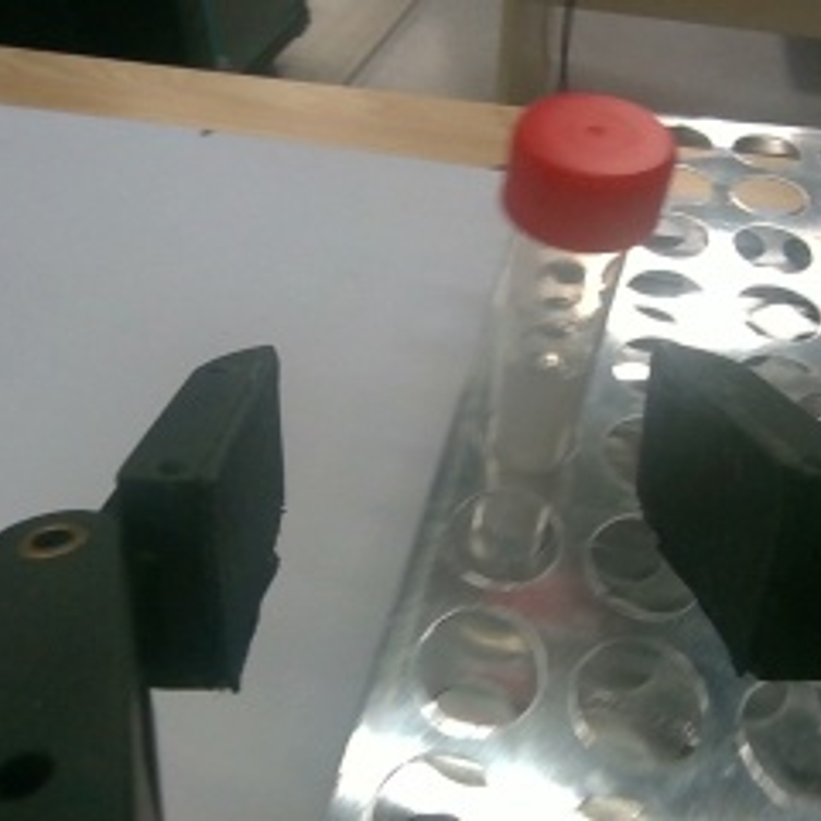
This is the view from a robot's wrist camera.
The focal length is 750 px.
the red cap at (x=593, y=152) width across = 2 cm
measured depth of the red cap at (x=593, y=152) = 9 cm
